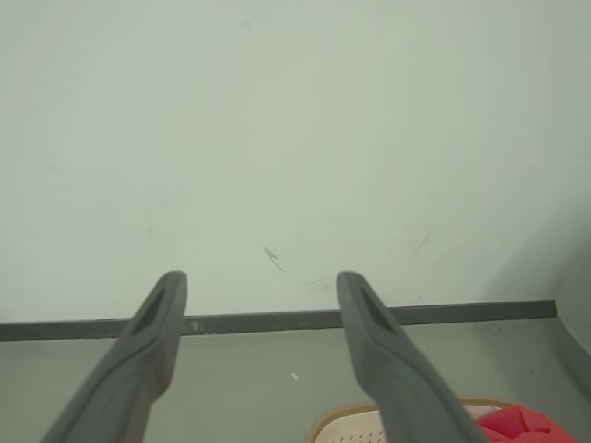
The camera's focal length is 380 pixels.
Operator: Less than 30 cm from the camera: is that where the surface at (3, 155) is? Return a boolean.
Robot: False
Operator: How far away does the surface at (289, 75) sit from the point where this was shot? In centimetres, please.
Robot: Approximately 49.4 cm.
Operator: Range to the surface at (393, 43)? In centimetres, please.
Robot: Approximately 48.4 cm.
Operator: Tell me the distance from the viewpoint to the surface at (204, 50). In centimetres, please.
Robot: Approximately 46.8 cm.
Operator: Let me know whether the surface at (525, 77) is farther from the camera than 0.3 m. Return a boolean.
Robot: True
